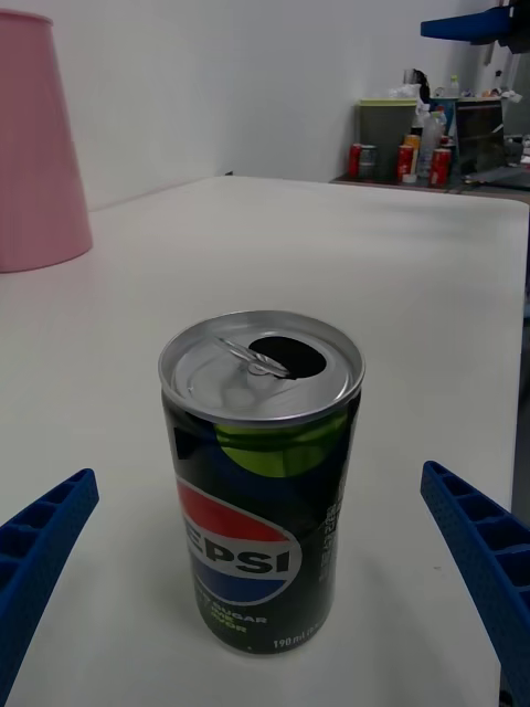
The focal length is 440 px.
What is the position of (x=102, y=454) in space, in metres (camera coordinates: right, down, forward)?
(-0.085, 0.052, 0.227)

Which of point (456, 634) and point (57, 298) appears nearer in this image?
point (456, 634)

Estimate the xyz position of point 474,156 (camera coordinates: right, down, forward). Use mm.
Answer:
(737, -697, 1504)

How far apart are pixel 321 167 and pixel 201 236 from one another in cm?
98.6

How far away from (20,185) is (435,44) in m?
2.532

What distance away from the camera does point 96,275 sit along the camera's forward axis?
0.450 m

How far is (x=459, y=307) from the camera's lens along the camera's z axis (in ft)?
1.228

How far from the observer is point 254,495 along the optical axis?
10.3cm

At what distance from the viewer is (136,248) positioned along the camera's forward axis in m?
0.526

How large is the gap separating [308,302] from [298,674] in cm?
29.0

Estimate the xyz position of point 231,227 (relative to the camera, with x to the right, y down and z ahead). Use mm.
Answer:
(-44, -177, 597)

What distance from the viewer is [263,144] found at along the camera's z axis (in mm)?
1058

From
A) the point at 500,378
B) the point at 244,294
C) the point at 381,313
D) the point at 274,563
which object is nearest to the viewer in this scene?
the point at 274,563

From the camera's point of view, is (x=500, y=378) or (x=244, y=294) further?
(x=244, y=294)

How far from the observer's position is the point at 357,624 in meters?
0.152

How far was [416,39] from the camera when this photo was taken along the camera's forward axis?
74.65 inches

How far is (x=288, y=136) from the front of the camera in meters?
1.155

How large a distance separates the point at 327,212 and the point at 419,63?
191.3 centimetres

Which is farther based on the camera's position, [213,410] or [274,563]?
[274,563]

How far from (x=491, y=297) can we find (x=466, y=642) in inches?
12.55

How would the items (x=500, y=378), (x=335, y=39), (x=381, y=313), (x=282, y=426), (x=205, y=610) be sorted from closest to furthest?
(x=282, y=426) → (x=205, y=610) → (x=500, y=378) → (x=381, y=313) → (x=335, y=39)

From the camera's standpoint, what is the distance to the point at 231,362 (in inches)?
4.45

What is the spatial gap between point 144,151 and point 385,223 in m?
0.434
